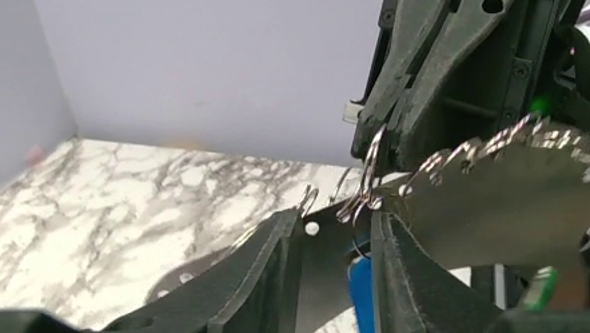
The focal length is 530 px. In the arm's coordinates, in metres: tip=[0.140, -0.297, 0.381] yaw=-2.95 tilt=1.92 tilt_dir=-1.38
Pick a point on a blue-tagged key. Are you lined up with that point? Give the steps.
Blue-tagged key: pixel (362, 266)
Where the gripper would land, going straight down: (336, 230)
Error right in the picture ≈ 0.007 m
Error up in the picture ≈ -0.004 m
Picture right, in the arm's axes = (cos(yaw), sin(yaw)) = (cos(-2.95), sin(-2.95)) = (-0.982, -0.190)
Picture up, in the arm's axes = (-sin(yaw), cos(yaw)) = (0.190, -0.982)
Move = error right × picture right + error up × picture up = 0.007 × (-0.982, -0.190) + (-0.004) × (0.190, -0.982) = (-0.008, 0.003) m
New position = tip + move = (0.140, -0.297) + (-0.008, 0.003) = (0.132, -0.294) m
Distance to move = √((-0.008)² + 0.003²) = 0.009 m
Lined up (within 0.02 m)? 0.009 < 0.02, so yes
